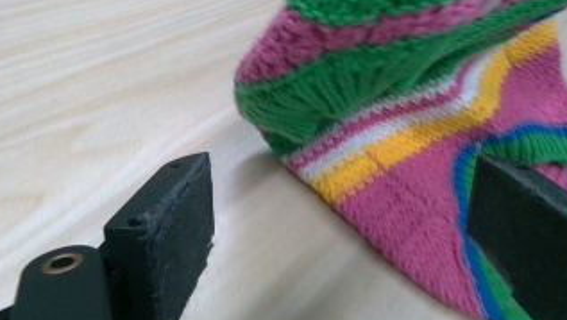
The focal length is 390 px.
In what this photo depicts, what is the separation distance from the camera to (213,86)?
0.200 m

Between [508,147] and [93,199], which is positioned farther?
[508,147]

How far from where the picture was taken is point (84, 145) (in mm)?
166

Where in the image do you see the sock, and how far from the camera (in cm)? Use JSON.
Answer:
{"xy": [430, 118], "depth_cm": 19.7}

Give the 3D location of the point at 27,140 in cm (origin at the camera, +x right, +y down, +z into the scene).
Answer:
(-10.3, -0.8, 16.3)

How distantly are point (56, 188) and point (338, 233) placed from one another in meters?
0.111

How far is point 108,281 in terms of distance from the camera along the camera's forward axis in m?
0.068

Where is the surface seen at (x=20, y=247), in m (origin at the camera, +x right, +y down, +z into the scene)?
(-0.089, 0.030, 0.137)

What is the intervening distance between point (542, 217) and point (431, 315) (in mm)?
86

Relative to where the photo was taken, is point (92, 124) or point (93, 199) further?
point (92, 124)

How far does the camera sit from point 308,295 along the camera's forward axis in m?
0.141

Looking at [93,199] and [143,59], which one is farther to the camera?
[143,59]

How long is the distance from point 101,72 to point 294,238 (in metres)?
0.125

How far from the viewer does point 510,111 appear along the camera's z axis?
210mm

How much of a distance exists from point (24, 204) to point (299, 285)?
0.104m

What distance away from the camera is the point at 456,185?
0.178 m

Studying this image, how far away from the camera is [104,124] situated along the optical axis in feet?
0.572

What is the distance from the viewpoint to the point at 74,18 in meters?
0.215
